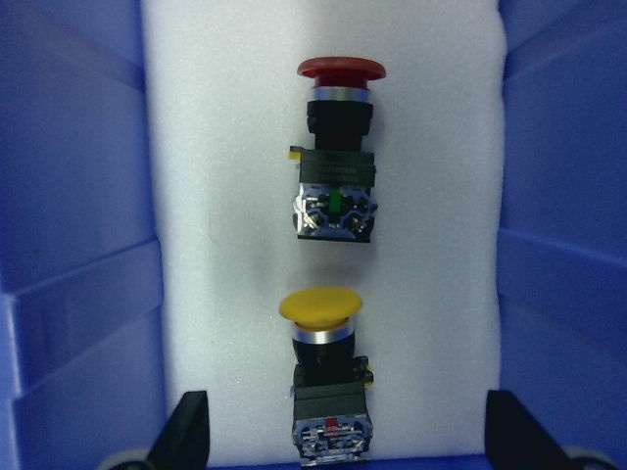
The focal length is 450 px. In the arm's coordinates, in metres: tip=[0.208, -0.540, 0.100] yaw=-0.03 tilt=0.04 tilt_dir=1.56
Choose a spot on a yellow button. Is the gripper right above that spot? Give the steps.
Yellow button: at (318, 307)
Where the gripper would land: (344, 354)
Offset right in the image ≈ -0.011 m
Offset up in the image ≈ 0.022 m
Image right, in the arm's axes = (cos(yaw), sin(yaw)) = (cos(-0.03), sin(-0.03)) = (1.000, -0.030)
Image up, in the arm's axes = (-sin(yaw), cos(yaw)) = (0.030, 1.000)
Move = offset right × image right + offset up × image up = -0.011 × (1.000, -0.030) + 0.022 × (0.030, 1.000) = (-0.010, 0.022) m
Goal = tip + move = (0.208, -0.540) + (-0.010, 0.022) = (0.198, -0.518) m
Length of the move = √((-0.010)² + 0.022²) = 0.024 m
Lined up (within 0.02 m)? 0.024 ≥ 0.02, so no
